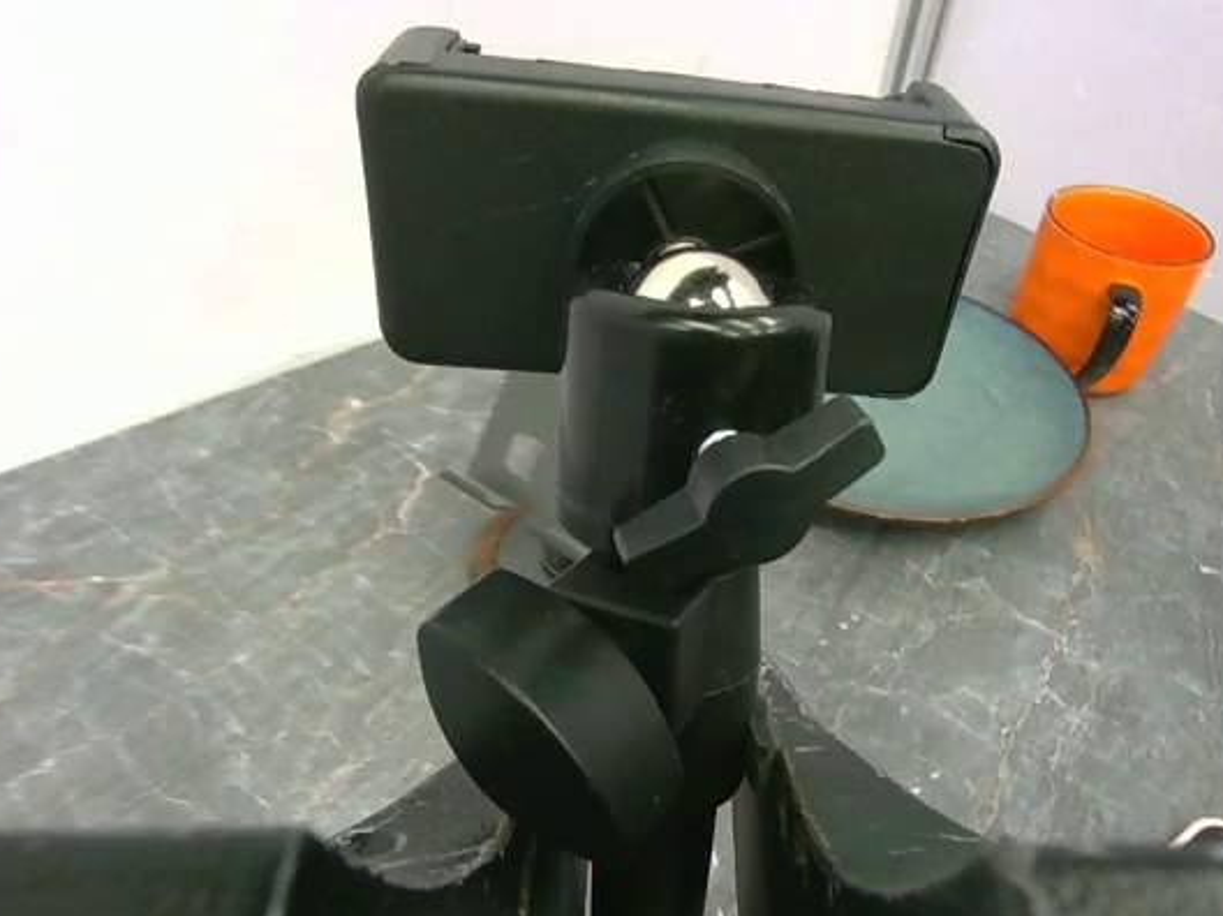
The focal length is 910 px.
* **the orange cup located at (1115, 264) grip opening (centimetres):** 8.3
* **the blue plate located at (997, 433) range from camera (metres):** 0.458
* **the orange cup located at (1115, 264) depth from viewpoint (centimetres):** 44.7
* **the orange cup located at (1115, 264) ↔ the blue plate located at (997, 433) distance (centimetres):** 10.0
